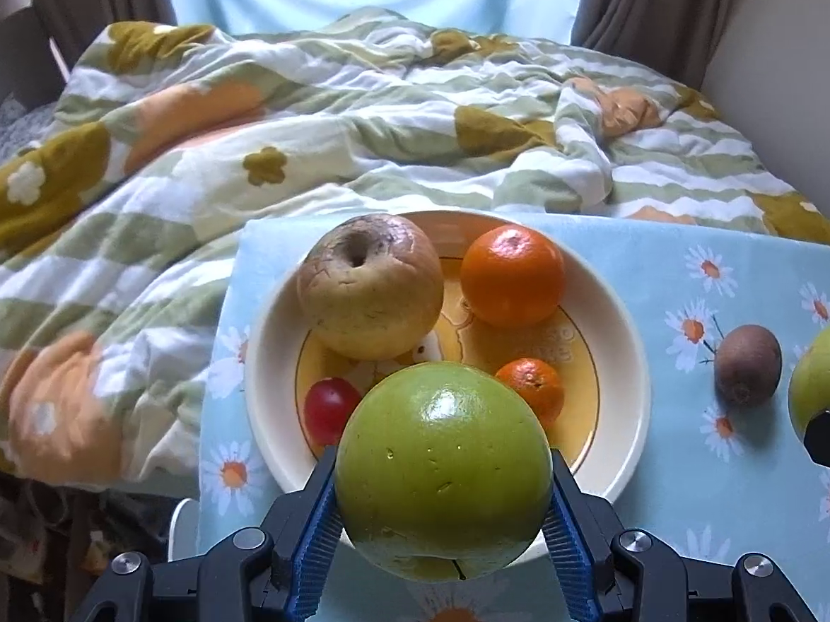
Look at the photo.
Question: If I add a logo on one half, which half makes it overlap the part of the cream bowl near (623, 351), right or left?
Answer: right

Question: If only the left half of the picture were kept, would the part of the cream bowl near (623, 351) be cropped out?
Answer: yes

Question: If the camera's near clipping plane were pushed steadily outward, which of the green apple near (444, 464) or the red cherry tomato near (331, 403) would get clipped first?
Answer: the green apple

